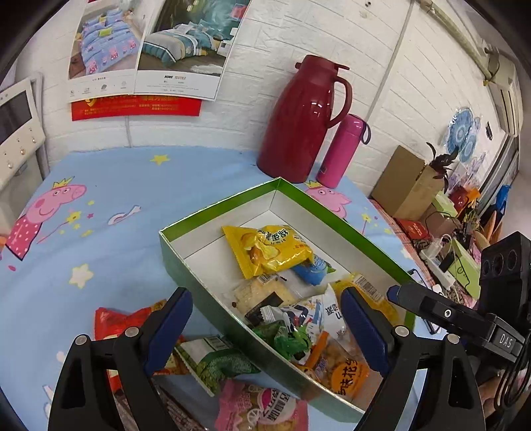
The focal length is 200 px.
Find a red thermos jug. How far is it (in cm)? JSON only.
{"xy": [302, 119], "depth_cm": 37.2}
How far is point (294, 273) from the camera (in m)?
0.275
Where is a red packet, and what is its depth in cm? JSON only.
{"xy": [113, 322], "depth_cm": 13.1}
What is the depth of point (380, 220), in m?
0.463
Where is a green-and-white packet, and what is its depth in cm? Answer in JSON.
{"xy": [212, 358], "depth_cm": 14.1}
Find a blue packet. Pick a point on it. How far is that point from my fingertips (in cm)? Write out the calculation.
Where the fingertips would meet: pixel (266, 286), depth ≈ 13.1 cm
Blue packet: pixel (312, 269), depth ≈ 25.7 cm
Forward = object depth - fingertip depth = 25.7 - 13.1 = 12.6 cm
Right of the fingertips ≈ 6.0 cm
Down from the fingertips ≈ 1.2 cm
Total distance = √(forward² + right² + down²) = √(12.6² + 6.0² + 1.2²) = 14.0 cm
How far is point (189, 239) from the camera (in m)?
0.227
